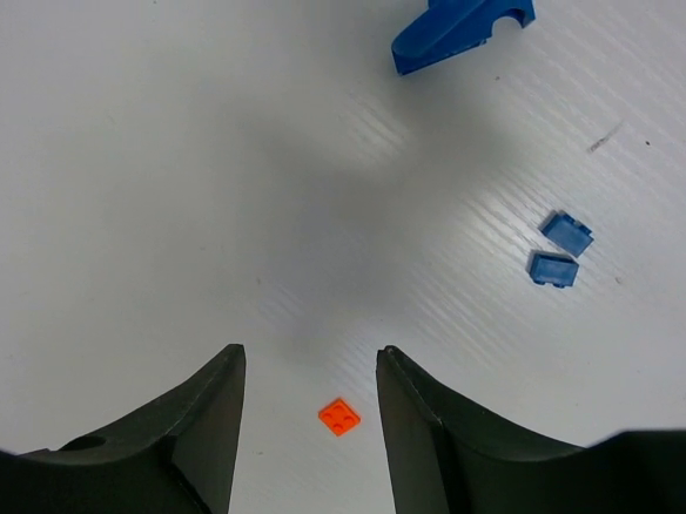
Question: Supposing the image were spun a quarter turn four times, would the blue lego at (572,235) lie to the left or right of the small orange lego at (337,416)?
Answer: right

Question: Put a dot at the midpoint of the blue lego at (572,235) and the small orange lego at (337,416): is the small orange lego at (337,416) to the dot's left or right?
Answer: left

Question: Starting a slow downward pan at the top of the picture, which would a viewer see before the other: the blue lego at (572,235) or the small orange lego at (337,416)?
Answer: the blue lego

